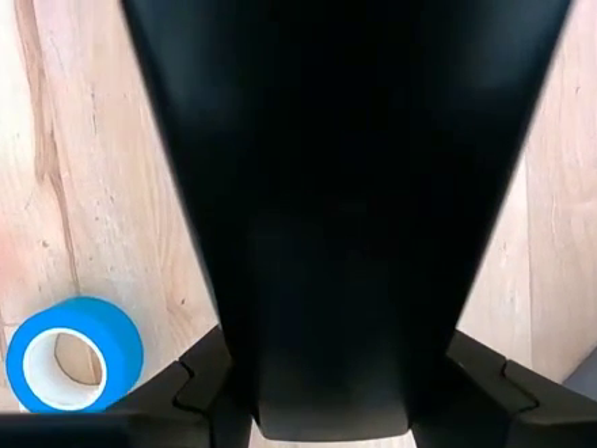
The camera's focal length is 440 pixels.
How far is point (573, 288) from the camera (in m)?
0.218
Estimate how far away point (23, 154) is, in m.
0.228
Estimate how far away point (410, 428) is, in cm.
9.3
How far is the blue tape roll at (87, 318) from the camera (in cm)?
21.0
